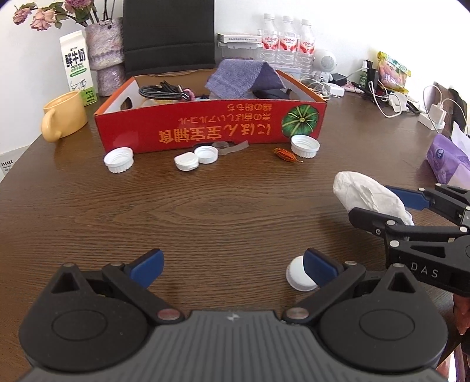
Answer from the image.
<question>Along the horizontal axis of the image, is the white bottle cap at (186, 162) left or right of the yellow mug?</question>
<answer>right</answer>
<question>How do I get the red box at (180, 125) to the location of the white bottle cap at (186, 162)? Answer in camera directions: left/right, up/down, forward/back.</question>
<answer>right: 1.4 cm, down: 5.2 cm, back: 1.5 cm</answer>
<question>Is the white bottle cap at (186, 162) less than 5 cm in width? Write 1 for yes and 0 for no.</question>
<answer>1</answer>
